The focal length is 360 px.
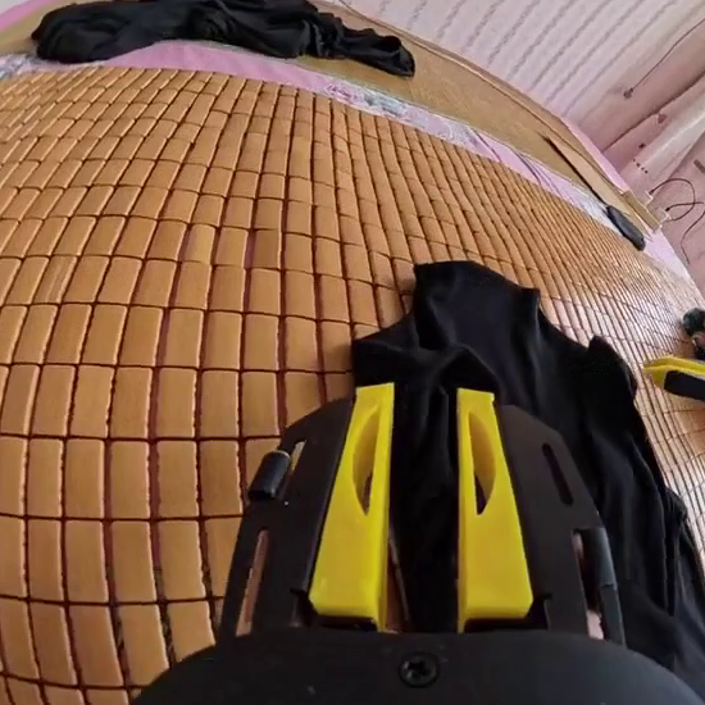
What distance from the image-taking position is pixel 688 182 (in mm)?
1269

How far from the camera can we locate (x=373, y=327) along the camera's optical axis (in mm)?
298

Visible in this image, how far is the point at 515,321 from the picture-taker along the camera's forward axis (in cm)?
37.5

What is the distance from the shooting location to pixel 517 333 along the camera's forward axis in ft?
1.200

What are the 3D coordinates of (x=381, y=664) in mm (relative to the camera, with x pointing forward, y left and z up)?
(42, -2, -47)

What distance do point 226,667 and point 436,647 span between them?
35 millimetres

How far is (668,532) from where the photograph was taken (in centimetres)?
27.0

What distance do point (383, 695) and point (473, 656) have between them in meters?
0.015

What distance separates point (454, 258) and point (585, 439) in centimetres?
25.2

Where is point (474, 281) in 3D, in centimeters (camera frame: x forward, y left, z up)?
(37.4, -13.1, 8.0)

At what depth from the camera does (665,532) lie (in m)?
0.269

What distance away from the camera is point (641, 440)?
0.324 m

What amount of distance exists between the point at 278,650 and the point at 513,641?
0.125 feet

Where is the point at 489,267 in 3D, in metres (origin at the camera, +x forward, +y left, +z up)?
(0.419, -0.166, 0.109)

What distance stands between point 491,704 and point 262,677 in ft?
0.117

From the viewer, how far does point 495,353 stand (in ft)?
1.108

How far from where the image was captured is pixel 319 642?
0.154 ft
